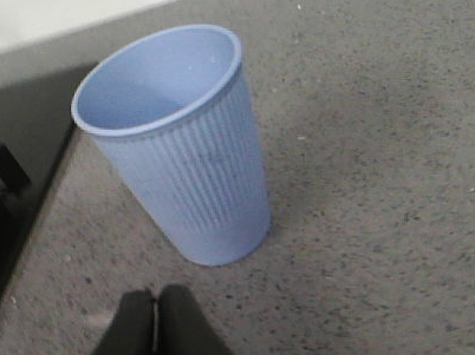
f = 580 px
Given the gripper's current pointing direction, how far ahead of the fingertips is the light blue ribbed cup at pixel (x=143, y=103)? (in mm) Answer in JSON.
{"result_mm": 191}

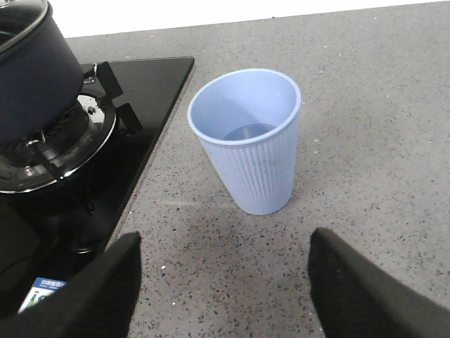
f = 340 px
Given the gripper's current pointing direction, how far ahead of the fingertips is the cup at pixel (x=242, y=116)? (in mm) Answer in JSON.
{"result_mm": 186}

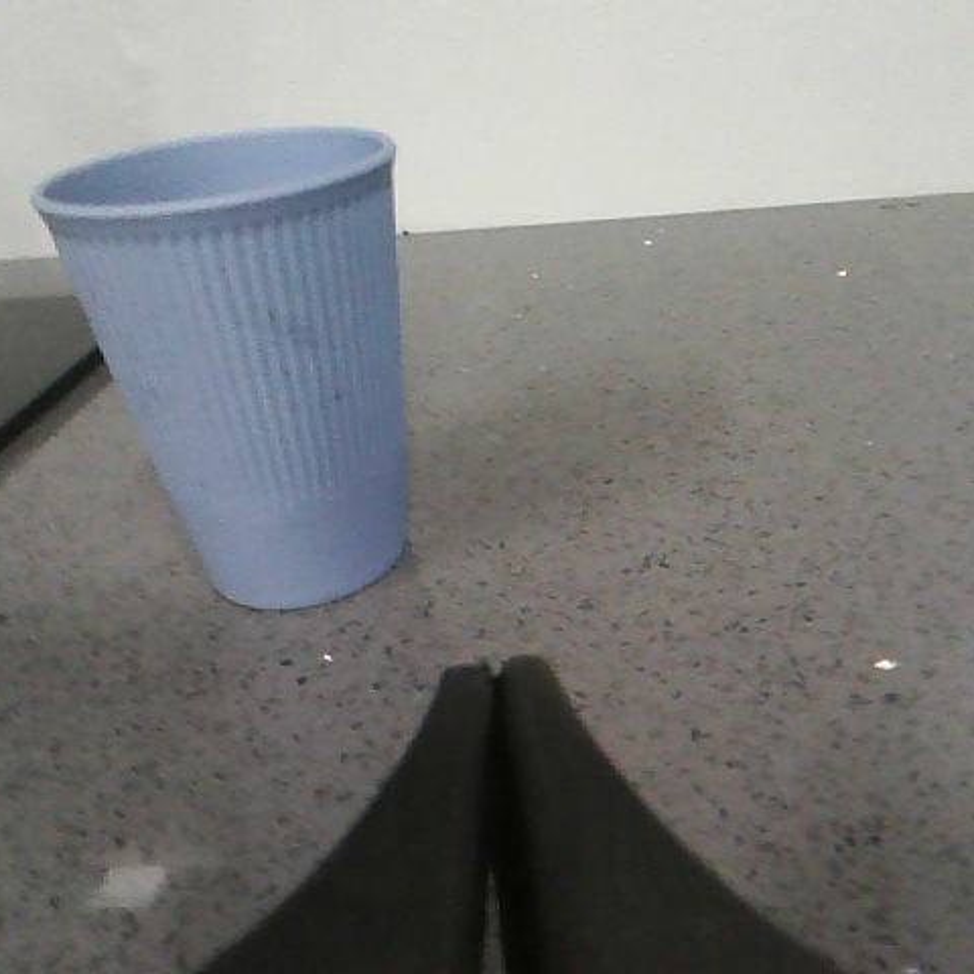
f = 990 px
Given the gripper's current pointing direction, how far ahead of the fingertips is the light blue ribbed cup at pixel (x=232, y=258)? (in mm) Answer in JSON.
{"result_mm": 108}

